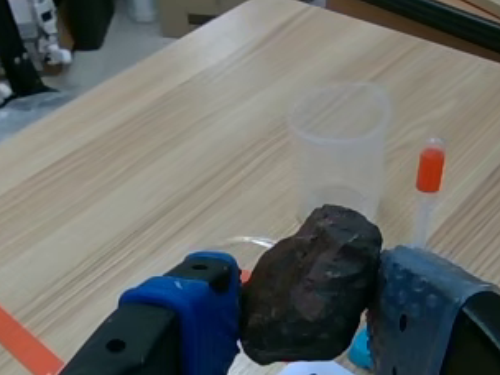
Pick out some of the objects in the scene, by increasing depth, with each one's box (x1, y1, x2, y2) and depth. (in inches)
tube with orange cap: [410, 138, 446, 248]; 12.8 in
clear plastic cup: [288, 82, 391, 220]; 19.8 in

